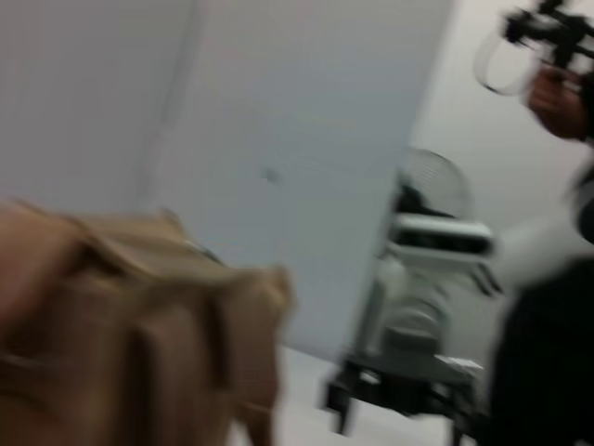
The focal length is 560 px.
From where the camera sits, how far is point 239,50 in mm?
897

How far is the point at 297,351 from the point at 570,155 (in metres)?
1.205

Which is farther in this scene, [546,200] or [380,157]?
[546,200]

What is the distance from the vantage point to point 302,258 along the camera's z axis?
0.934 m

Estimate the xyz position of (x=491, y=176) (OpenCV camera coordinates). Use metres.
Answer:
(0.612, -0.151, 1.738)

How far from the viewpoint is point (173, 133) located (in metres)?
0.925

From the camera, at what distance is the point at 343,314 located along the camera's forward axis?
3.095ft

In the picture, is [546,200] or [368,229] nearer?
[368,229]

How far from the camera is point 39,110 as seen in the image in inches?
28.55

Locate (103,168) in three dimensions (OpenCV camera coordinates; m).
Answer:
(-0.291, -0.088, 0.884)

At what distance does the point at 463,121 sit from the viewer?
5.647 ft

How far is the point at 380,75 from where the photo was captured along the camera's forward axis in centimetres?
89.5

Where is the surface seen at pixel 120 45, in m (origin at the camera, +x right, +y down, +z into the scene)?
(-0.249, -0.262, 0.832)

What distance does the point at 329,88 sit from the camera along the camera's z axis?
0.906 metres

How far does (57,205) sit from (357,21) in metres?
0.531

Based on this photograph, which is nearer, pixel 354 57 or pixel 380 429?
pixel 380 429

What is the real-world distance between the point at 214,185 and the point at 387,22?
14.70 inches

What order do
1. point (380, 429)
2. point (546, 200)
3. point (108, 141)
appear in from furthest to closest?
point (546, 200) → point (108, 141) → point (380, 429)

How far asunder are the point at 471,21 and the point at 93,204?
1.285 metres

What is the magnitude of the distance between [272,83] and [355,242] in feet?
0.955

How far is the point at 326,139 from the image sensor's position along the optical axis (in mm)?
916

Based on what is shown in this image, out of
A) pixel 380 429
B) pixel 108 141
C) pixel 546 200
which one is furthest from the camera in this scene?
pixel 546 200

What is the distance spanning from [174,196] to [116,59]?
227mm
